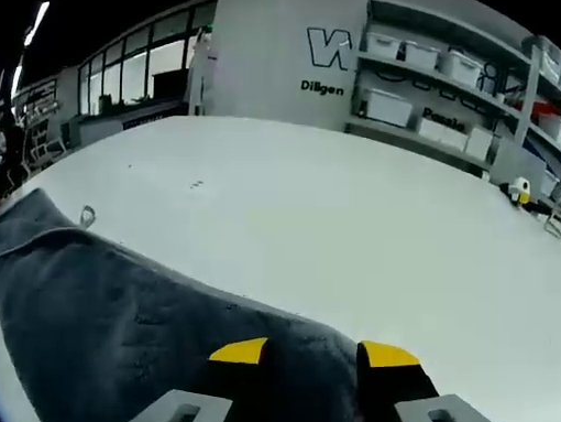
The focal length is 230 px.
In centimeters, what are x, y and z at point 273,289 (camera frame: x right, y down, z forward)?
(-0.6, 6.0, 17.3)

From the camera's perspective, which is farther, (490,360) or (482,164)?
(482,164)

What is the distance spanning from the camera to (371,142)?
0.699 meters

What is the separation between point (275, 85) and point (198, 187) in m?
2.375

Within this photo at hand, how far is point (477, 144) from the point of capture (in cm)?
145.0

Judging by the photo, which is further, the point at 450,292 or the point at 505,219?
the point at 505,219

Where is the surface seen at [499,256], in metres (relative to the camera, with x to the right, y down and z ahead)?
(0.312, 0.055, 0.218)

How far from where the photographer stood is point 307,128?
0.779 m

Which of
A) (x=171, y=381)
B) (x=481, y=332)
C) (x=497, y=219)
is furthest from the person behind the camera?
(x=497, y=219)

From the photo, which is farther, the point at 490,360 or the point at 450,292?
the point at 450,292

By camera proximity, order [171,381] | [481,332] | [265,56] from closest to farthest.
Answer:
[171,381] < [481,332] < [265,56]

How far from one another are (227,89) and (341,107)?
50.59 inches

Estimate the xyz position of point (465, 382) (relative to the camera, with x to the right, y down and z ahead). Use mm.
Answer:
(128, 119, 89)

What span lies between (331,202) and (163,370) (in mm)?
268

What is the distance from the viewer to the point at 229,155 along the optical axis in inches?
17.59

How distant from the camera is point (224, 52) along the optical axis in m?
2.154

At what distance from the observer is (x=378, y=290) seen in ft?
0.570

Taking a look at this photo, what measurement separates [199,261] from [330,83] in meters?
2.434

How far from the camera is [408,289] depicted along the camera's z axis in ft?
0.571

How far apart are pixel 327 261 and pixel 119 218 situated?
254 mm

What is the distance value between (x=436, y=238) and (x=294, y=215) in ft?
0.603

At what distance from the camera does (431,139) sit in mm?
1613

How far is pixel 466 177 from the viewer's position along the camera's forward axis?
55.9 centimetres
